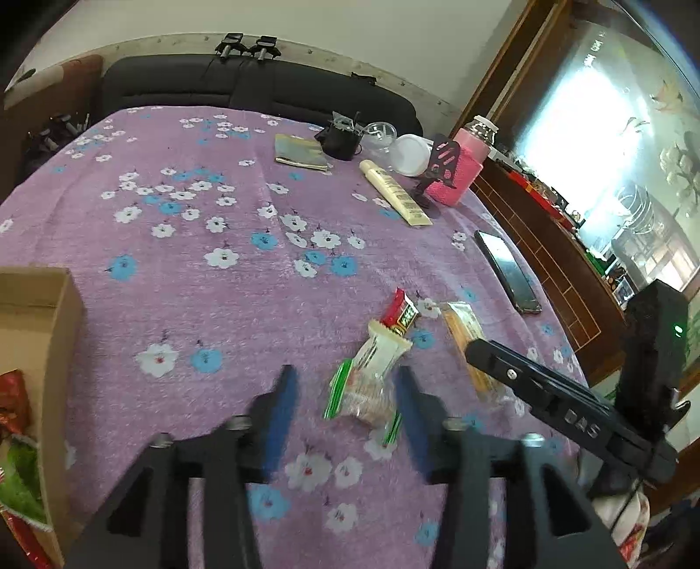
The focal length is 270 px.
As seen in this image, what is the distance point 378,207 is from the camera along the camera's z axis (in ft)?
1.123

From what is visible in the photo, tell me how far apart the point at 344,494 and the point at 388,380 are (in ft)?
0.260

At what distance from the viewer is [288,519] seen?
10.6 centimetres

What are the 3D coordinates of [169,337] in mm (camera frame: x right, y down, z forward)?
(-111, 22, 143)

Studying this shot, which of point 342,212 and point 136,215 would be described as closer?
point 136,215

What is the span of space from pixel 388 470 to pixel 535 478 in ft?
0.373

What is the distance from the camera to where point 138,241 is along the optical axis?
170 millimetres

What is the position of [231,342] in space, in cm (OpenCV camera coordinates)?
(-7.2, 2.6, 15.9)

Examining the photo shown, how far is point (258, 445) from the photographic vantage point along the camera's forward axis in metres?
0.070

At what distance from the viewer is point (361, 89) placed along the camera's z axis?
3.573ft

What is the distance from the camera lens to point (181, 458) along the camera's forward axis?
0.062 metres

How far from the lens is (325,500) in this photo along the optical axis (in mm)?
120

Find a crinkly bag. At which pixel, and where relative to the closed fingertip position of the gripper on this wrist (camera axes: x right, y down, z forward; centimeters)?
(363, 394), offset (1.1, 2.1, 2.5)

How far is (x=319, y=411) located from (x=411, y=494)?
8.3 cm

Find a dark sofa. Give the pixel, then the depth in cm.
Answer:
(263,83), 90.6 cm

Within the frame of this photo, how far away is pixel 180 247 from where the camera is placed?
18.4 centimetres

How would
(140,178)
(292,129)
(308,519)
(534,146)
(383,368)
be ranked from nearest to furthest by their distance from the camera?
(308,519)
(383,368)
(140,178)
(292,129)
(534,146)

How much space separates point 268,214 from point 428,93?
5.599 feet

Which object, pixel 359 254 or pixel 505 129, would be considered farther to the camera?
pixel 505 129
